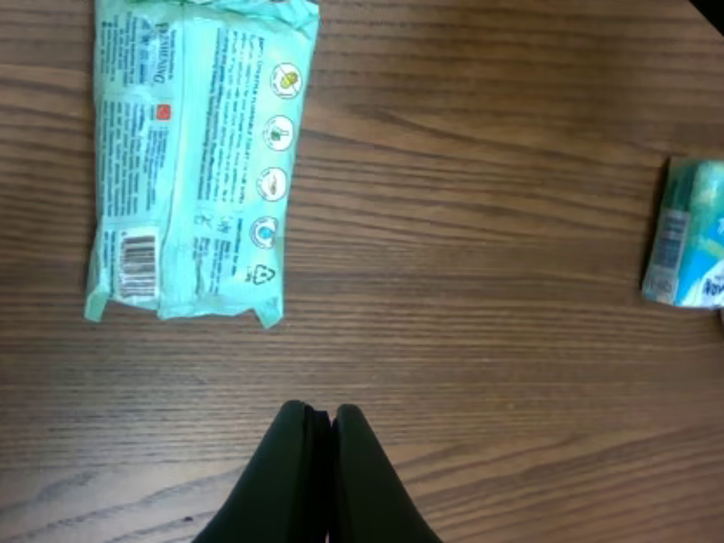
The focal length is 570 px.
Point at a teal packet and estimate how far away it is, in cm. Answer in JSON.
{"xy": [201, 54], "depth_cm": 19.6}
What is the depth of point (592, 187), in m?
0.28
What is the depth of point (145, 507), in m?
0.25
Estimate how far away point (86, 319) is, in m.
0.23
